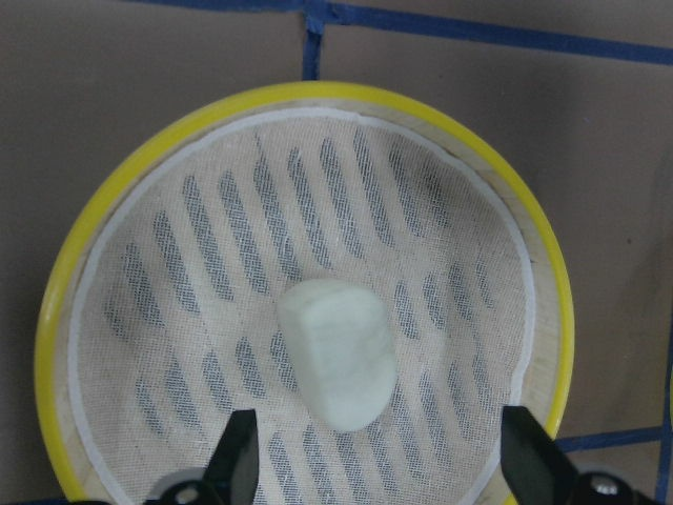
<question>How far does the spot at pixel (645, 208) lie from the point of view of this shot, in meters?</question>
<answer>It's 0.298 m away.</answer>
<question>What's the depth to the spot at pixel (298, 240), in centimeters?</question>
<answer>22.3 cm, roughly.</answer>
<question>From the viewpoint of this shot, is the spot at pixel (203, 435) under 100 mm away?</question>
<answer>no</answer>
